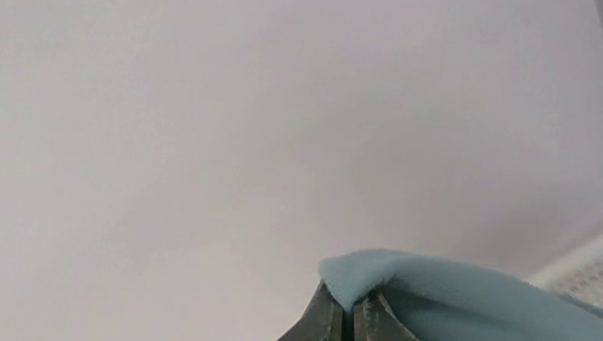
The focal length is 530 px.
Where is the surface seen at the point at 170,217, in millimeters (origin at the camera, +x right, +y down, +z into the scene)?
(-97, 36, 403)

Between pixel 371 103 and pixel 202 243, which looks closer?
pixel 371 103

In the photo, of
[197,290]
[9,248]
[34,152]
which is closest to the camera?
[34,152]

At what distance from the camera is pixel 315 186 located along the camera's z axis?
412mm

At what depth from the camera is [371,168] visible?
1.350ft

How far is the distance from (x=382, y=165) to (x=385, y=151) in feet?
0.04

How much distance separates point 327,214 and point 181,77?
16.2 centimetres

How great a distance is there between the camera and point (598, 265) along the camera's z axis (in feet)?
1.58

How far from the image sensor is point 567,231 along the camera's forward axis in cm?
50.4

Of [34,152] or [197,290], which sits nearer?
[34,152]

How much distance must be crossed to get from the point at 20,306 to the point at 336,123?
0.29 meters

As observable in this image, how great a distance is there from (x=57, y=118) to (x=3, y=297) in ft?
0.56

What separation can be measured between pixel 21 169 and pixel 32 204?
29 millimetres

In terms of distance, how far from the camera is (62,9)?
0.30 metres

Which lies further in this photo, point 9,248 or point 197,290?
point 197,290

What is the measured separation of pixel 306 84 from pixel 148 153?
11.6 centimetres

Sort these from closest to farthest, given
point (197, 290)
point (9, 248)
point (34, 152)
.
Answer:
point (34, 152)
point (9, 248)
point (197, 290)

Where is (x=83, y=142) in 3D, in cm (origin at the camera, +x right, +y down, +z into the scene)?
(-13.8, -1.7, 35.4)

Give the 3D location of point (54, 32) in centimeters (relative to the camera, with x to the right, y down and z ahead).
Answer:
(-13.5, -7.5, 31.1)

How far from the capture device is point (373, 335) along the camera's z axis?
0.09 meters

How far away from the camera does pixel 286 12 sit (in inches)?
12.91

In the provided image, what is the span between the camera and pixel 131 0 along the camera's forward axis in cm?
30.9

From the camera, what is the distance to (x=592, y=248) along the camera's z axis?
1.575 ft
